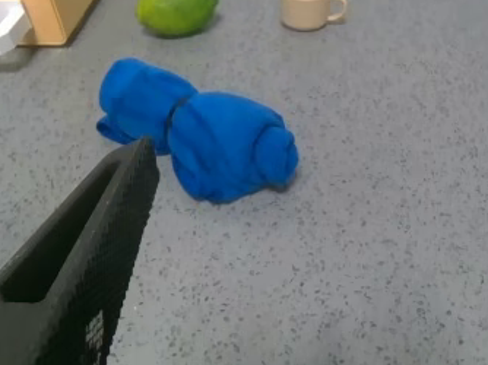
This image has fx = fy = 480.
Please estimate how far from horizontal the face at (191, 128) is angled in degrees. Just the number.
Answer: 42
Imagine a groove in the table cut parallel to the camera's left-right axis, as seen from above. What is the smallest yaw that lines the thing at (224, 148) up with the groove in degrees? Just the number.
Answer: 40
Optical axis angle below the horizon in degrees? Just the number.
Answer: 45
